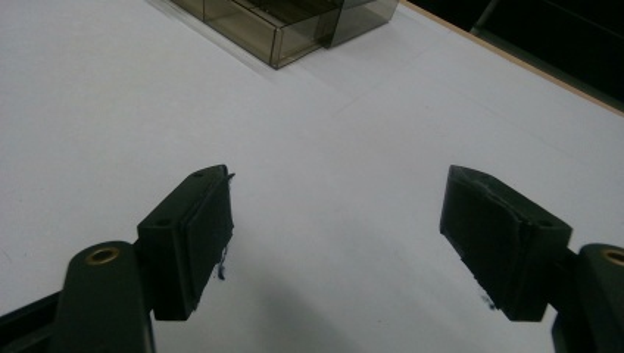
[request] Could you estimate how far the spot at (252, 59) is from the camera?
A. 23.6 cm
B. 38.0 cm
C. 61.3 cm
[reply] A. 23.6 cm
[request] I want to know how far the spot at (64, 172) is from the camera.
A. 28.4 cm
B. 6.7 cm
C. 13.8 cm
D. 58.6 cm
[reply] C. 13.8 cm
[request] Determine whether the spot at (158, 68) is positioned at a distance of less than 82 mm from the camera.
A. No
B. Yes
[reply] A. No
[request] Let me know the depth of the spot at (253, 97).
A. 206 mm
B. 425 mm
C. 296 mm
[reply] A. 206 mm
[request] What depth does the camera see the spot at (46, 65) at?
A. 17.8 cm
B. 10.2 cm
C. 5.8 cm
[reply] A. 17.8 cm
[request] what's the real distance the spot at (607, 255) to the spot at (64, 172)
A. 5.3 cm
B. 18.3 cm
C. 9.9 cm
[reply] B. 18.3 cm
